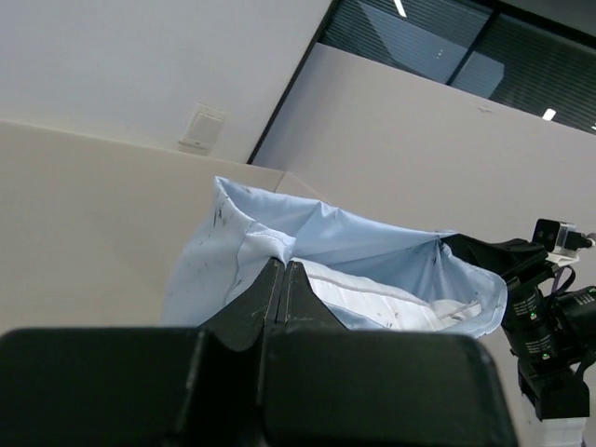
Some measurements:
Checking: how far is the spot at pixel (549, 296) from my camera right now? -> Roughly 18.4 inches
Checking: how far is the spot at pixel (304, 293) from my camera right now? -> Roughly 4.1 inches
Checking: how far is the spot at pixel (283, 21) from my camera right now? -> Roughly 28.9 inches
Checking: how far is the spot at pixel (519, 380) from my camera right now? -> Roughly 19.7 inches
Checking: how far is the spot at pixel (71, 304) from my camera right now? -> Roughly 26.7 inches
Checking: how far is the spot at pixel (262, 34) from my camera right now? -> Roughly 28.1 inches
Depth of the spot at pixel (176, 97) from the viewer? -> Roughly 25.4 inches
Compute the norm of the vector from the spot at pixel (71, 304) to the spot at pixel (262, 34). -> Roughly 24.8 inches
